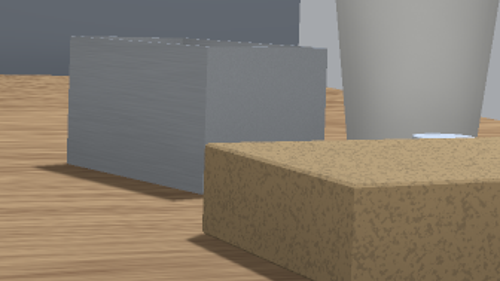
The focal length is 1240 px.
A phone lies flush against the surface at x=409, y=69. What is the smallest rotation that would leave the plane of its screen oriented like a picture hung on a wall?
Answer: 7 deg.
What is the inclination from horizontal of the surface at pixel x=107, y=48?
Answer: 90 deg.
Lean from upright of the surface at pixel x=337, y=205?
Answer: 0 deg.
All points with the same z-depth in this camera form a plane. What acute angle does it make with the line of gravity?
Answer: 6 deg.
